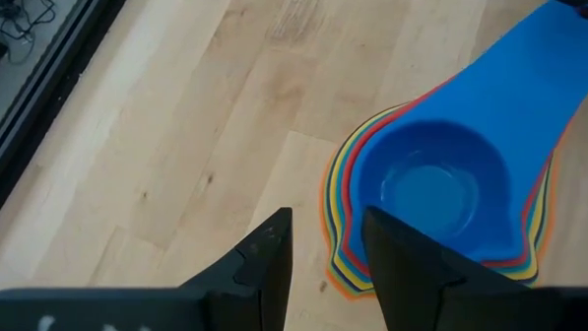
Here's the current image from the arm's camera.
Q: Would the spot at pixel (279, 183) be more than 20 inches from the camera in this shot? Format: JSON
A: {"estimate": false}
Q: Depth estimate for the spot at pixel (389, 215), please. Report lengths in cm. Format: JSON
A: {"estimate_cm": 9.6}
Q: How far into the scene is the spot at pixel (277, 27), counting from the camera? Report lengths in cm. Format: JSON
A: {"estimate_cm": 21.6}
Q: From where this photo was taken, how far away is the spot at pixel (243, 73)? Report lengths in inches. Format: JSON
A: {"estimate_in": 8.4}
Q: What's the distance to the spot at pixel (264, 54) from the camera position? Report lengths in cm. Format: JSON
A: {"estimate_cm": 21.3}
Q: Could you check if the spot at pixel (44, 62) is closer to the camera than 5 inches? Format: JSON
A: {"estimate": false}
